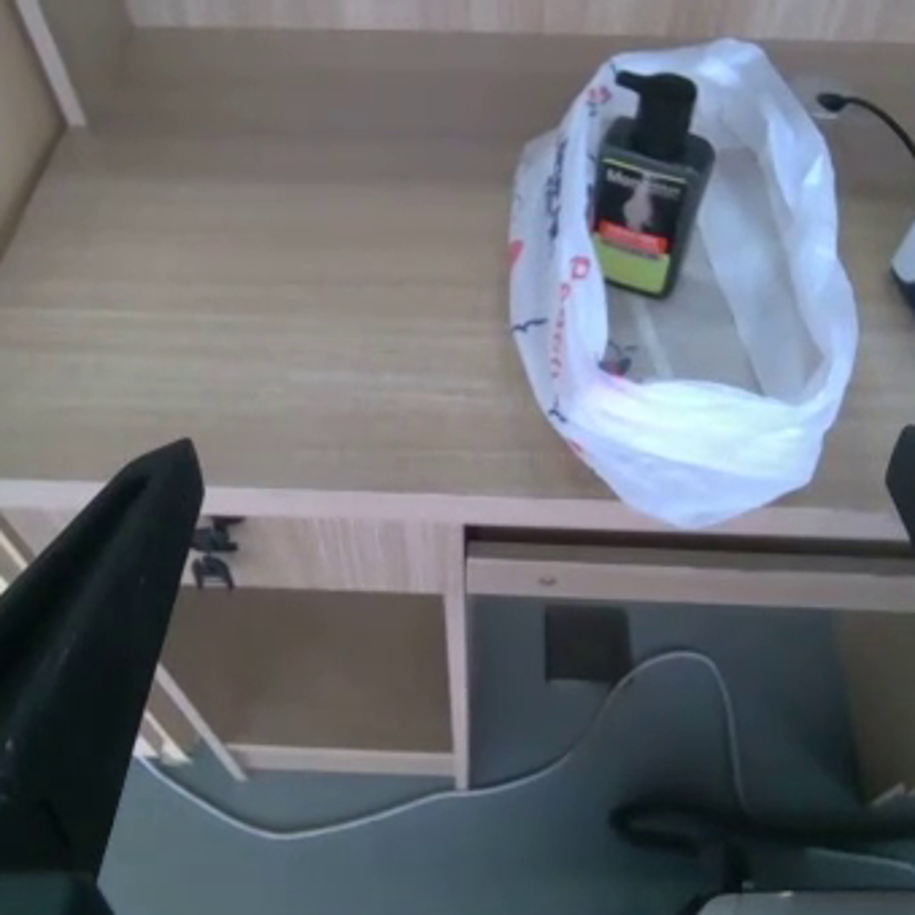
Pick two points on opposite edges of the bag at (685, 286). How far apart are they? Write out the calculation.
Real span ≈ 18.2 cm
Edges: (510, 315), (837, 261)
Span in the image = √((837 − 510)² + (315 − 261)²) = 331 px
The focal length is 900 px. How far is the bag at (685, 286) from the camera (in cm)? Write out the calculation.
Distance = focal length × real span ÷ span in the image = 900 × 18.2 ÷ 331 = 49.5 cm
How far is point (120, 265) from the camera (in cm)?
57.3
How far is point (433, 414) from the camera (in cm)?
50.2
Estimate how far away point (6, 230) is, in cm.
60.7
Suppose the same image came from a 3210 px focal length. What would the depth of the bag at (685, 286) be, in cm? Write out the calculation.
Distance = focal length × real span ÷ span in the image = 3210 × 18.2 ÷ 331 = 176.5 cm
